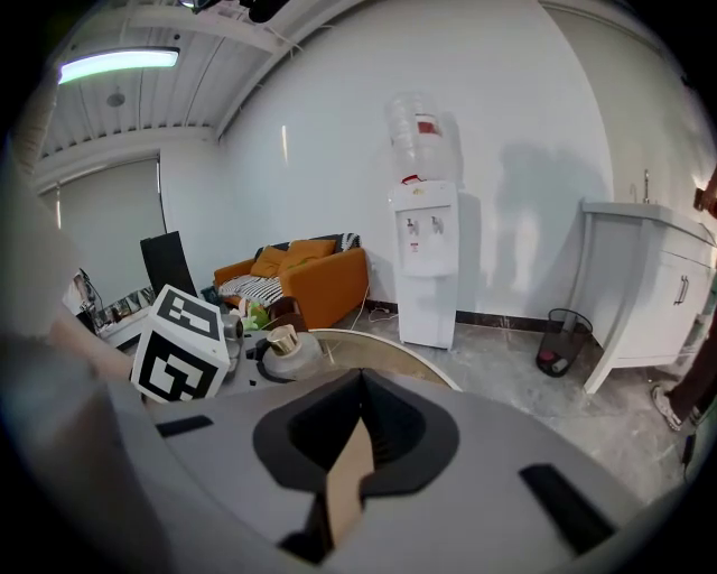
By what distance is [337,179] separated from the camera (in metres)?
1.189

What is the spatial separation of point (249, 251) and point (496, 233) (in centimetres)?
303.4

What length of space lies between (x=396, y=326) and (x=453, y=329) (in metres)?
0.462

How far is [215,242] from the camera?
87.81 inches

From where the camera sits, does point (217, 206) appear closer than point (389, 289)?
No

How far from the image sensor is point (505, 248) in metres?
0.776

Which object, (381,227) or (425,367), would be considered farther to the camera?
(381,227)

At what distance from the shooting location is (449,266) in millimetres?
706

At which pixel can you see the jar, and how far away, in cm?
[281,341], 15.3 cm

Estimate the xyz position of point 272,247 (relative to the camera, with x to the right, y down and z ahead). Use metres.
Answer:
(-1.041, -0.461, 1.853)

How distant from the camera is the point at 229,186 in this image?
2.161 meters

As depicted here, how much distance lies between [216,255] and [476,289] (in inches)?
133.89

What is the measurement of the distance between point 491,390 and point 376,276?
1042 mm

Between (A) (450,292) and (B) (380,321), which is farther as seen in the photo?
(B) (380,321)

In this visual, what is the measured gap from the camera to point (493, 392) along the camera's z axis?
576 millimetres

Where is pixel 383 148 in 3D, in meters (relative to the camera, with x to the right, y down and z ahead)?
(0.153, -0.907, 0.931)

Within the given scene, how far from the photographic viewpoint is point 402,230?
76.8cm

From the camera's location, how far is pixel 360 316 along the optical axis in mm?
1399
